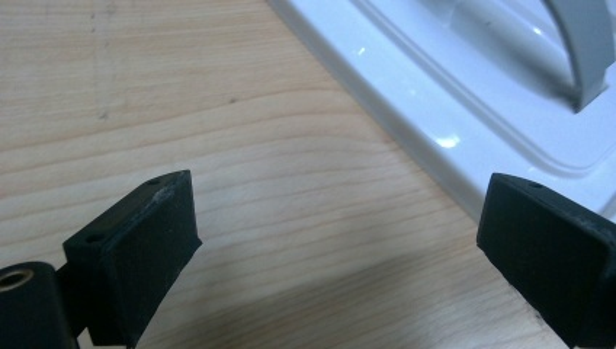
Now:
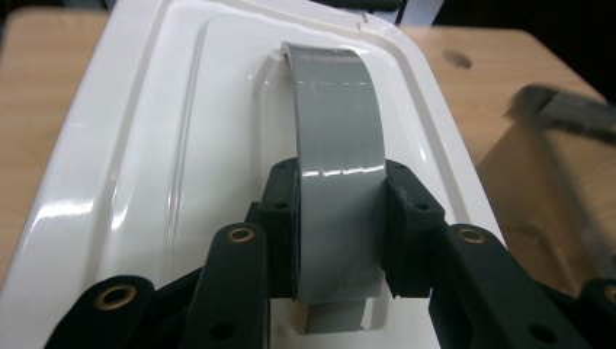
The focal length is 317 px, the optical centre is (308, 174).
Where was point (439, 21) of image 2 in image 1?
out of view
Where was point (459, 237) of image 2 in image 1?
on the gripper
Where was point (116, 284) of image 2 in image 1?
on the gripper
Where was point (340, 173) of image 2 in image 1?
out of view
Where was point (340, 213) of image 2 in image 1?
out of view
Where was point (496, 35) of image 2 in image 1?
out of view
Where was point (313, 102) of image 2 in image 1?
out of view
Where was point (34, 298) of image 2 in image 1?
out of view
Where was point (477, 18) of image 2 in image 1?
out of view
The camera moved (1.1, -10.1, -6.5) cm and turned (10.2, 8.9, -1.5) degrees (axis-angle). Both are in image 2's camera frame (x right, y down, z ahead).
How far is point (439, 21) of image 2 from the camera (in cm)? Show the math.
Same point in image 1: out of view, so can't triangulate
Estimated depth ~ 150.0 cm
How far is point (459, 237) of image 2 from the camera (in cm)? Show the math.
Same point in image 1: it moves with the camera, so can't triangulate
Estimated depth ~ 7.1 cm
